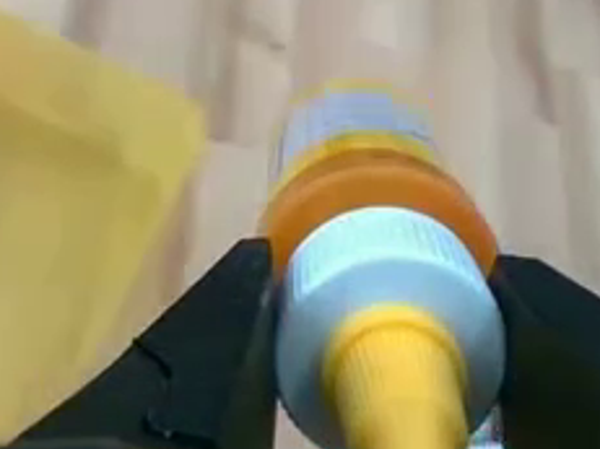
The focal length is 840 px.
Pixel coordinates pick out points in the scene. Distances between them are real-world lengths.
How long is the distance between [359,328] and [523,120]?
18.32 inches

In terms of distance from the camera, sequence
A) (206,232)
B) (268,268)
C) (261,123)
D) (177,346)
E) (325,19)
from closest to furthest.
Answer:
(177,346) < (268,268) < (206,232) < (261,123) < (325,19)

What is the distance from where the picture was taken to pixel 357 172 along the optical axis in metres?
0.110

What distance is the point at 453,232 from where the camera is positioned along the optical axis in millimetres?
109

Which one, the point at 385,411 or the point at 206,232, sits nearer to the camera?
the point at 385,411

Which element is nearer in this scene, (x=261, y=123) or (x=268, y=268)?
(x=268, y=268)

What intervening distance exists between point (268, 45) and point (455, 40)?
0.421 ft

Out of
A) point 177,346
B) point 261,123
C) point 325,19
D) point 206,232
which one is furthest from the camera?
point 325,19

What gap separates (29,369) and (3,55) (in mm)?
156

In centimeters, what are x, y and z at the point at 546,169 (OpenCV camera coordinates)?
(15.3, -3.4, 51.8)

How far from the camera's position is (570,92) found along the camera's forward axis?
0.550 metres

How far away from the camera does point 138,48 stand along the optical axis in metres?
0.477

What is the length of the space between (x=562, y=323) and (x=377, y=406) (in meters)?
0.020

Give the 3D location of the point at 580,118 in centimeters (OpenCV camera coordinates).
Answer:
(18.4, -7.0, 54.3)

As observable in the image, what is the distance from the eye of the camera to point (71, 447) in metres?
0.039

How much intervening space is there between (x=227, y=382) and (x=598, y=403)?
3.3cm

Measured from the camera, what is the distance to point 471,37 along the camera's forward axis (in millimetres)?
547

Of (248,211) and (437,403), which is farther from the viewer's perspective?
(248,211)

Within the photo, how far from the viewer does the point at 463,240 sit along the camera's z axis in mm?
109

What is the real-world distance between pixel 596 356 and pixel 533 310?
0.012m

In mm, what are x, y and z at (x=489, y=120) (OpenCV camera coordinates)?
(119, -66, 522)

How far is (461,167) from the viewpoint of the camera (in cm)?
50.2

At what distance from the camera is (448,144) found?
505 millimetres
